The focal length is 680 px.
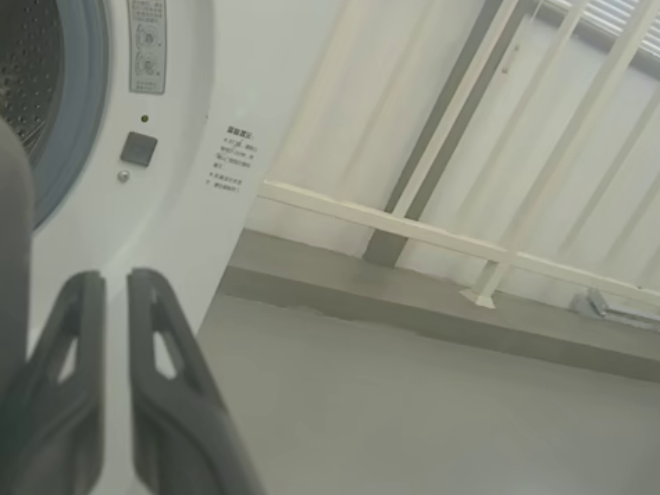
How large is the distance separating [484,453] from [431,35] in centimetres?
90.0

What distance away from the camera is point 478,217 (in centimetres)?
192.8

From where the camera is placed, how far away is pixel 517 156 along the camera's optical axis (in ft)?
6.157

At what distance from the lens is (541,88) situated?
5.917 feet

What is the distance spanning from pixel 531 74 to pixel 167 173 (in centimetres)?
145.8

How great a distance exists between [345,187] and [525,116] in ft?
1.543

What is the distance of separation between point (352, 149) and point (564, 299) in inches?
32.73

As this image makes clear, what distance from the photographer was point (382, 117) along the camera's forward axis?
1685 mm

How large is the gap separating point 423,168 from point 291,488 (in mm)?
971

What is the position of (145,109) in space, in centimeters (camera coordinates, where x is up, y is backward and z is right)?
(9.4, -45.4, -12.4)

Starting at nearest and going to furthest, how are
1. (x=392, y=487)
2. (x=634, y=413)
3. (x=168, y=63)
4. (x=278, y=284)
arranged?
(x=168, y=63)
(x=392, y=487)
(x=278, y=284)
(x=634, y=413)

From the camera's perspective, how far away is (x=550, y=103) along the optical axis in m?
1.838

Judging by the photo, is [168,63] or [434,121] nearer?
[168,63]

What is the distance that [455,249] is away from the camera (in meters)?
1.917

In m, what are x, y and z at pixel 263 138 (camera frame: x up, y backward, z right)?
(0.077, -0.490, -0.047)

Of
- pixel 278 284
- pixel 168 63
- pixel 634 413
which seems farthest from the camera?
pixel 634 413

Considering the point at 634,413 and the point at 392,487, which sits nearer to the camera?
the point at 392,487

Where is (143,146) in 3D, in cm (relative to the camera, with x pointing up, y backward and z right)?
(7.0, -46.4, -12.7)

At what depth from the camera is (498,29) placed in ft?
5.511

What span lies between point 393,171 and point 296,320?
0.464 meters

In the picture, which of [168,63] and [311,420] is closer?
[168,63]

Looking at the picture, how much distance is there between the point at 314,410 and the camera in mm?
1240

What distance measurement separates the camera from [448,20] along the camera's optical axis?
1.648 metres
